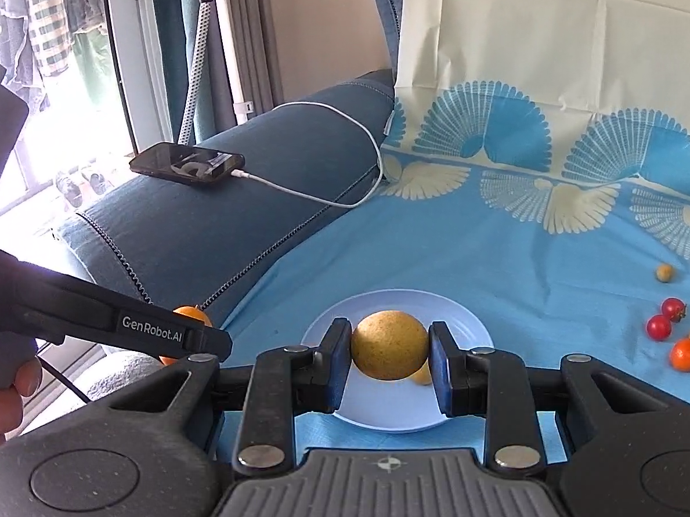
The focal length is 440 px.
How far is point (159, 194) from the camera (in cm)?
46.3
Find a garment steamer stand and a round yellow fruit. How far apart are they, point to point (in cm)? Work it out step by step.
Garment steamer stand: pixel (204, 13), depth ≈ 79.8 cm
Round yellow fruit: pixel (390, 344), depth ≈ 12.3 cm
Difference across the image ≈ 64.3 cm
Depth difference = 79.8 − 12.3 = 67.5 cm
Total distance = √(difference across the image² + depth difference²) = √(64.3² + 67.5²) = 93.2 cm
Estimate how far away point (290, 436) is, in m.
0.063
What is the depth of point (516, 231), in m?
0.634
